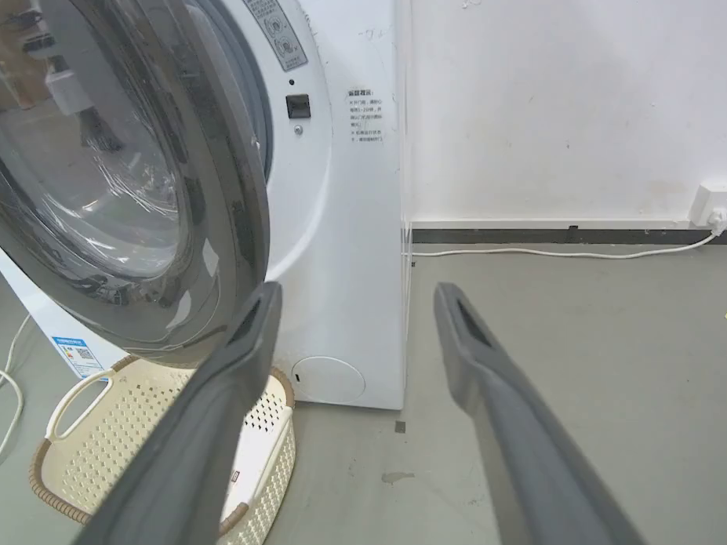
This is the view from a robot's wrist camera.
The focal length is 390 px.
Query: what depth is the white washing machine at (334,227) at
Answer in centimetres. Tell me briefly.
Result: 41.6 centimetres or so.
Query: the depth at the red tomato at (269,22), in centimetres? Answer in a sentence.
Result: This image doesn't seem to have a red tomato in it.
